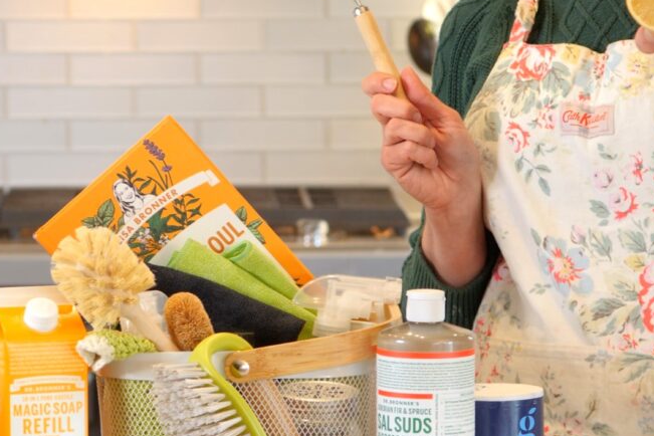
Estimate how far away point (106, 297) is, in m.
2.135
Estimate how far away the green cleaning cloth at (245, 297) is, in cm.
225.2
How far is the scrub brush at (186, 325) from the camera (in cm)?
218.1
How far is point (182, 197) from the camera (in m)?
2.273
